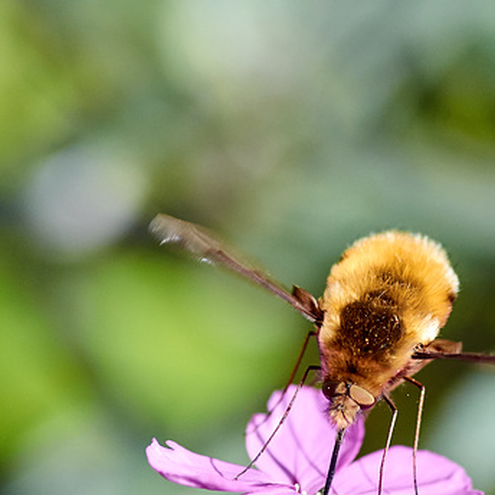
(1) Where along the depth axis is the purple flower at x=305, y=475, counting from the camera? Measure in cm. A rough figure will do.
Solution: Roughly 8 centimeters.
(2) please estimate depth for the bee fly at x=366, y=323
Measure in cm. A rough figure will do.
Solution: The camera is 8 centimeters from the bee fly at x=366, y=323.
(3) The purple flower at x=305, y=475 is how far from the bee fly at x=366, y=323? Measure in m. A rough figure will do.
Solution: Close to 0.01 meters.
